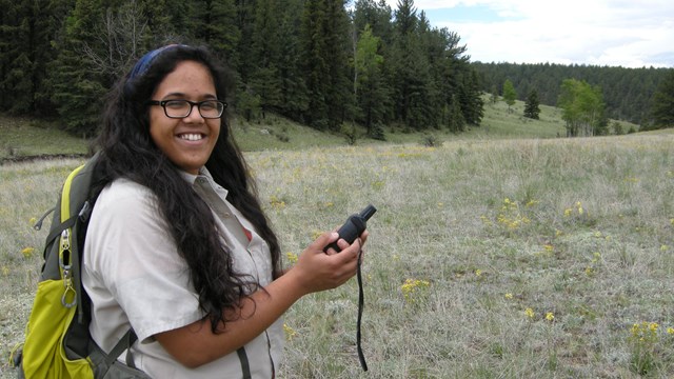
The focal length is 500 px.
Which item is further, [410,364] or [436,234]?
[436,234]

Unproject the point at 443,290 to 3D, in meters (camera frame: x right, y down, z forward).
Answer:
(0.86, 0.81, 4.04)

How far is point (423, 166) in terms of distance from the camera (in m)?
10.0

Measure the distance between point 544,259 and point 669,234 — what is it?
1650 mm

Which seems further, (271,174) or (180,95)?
(271,174)

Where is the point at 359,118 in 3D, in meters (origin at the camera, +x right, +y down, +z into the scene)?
(2.28, -7.15, 50.56)

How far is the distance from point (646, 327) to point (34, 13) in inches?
1519

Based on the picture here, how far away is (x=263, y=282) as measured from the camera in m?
1.77

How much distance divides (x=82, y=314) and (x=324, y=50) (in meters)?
45.6

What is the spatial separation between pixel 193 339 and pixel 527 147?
984cm

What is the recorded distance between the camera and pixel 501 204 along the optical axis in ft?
22.2

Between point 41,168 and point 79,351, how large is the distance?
49.3 feet

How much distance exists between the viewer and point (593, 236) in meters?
5.20

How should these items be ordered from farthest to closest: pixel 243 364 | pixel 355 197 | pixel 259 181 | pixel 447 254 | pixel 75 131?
pixel 75 131, pixel 259 181, pixel 355 197, pixel 447 254, pixel 243 364

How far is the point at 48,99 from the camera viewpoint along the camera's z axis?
1287 inches

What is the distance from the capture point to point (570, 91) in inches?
2731

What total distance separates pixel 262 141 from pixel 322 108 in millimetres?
11570

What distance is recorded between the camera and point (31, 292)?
14.5 ft

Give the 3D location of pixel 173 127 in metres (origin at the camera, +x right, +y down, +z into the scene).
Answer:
(-0.52, -0.19, 1.59)

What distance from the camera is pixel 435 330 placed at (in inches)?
135

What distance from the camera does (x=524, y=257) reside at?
4.79 metres

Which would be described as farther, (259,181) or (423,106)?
(423,106)

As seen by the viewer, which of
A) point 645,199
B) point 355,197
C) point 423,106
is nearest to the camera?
point 645,199
